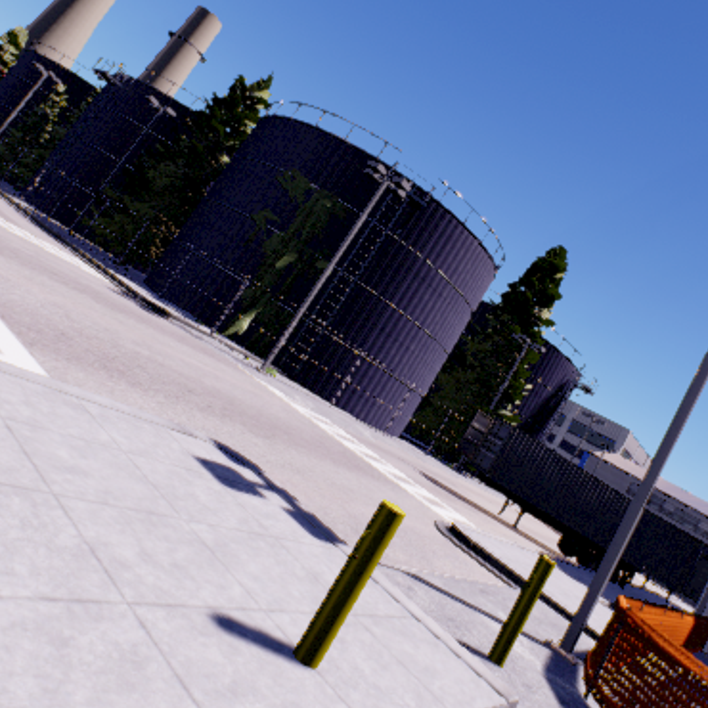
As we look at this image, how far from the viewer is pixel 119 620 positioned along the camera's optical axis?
389cm

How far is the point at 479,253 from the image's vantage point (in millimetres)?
35213

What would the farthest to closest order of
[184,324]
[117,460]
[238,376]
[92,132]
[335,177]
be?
[92,132]
[335,177]
[184,324]
[238,376]
[117,460]

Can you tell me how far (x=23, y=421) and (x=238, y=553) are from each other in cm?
222

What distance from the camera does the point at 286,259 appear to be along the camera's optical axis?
101ft

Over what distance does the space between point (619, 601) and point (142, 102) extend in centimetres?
4815

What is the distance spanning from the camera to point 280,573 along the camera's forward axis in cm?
598

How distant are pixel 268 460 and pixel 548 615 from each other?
6.28 meters

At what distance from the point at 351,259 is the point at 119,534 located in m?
27.8

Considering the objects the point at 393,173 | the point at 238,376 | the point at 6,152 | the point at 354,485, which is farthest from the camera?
the point at 6,152

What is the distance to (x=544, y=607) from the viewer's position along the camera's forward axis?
1293 centimetres

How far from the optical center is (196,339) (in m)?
24.9

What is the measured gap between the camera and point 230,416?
1365 cm

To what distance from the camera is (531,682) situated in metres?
7.73

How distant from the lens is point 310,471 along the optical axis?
13.0 metres

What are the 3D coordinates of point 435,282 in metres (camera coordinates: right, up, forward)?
(4.67, 4.20, 33.80)

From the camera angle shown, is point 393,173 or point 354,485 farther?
point 393,173

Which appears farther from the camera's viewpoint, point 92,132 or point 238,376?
point 92,132

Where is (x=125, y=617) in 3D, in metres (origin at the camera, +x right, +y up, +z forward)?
(-1.29, -1.48, 3.96)

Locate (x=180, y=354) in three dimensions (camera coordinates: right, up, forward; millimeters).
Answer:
(-4791, 129, 18188)

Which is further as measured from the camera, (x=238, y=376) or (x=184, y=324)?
(x=184, y=324)

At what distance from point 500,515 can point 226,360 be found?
15189mm

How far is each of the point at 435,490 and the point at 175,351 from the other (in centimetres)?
1092
